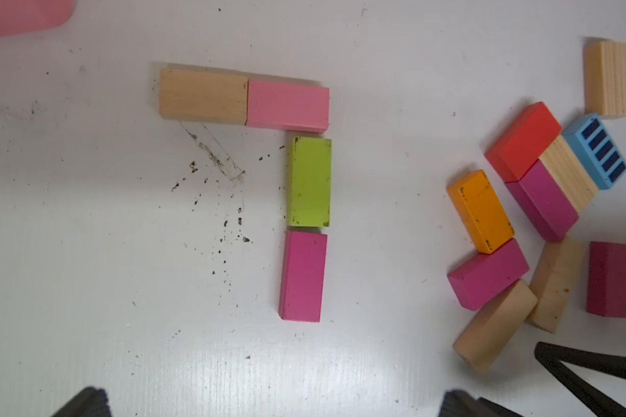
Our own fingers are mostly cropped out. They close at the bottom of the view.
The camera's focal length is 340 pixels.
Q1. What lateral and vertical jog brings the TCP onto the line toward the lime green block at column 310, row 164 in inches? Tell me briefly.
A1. 0.9 inches to the right and 0.3 inches up, roughly.

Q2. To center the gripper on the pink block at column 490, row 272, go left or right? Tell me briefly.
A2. Right, as far as I can tell.

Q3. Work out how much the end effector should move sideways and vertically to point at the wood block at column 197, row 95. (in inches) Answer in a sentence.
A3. It needs 2.1 inches to the left and 2.0 inches up.

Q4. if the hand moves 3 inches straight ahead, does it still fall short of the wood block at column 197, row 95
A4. yes

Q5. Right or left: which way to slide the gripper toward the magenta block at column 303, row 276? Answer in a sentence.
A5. Pretty sure it's right.

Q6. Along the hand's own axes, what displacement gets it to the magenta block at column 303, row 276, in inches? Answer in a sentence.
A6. The hand-frame displacement from the fingertips to the magenta block at column 303, row 276 is 0.7 inches to the right, 2.4 inches down and 5.4 inches forward.

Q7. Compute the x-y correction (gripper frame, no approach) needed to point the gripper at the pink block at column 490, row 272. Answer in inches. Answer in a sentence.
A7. To line the gripper up with the pink block at column 490, row 272 in its own frame, it should move 6.7 inches to the right and 2.9 inches down.

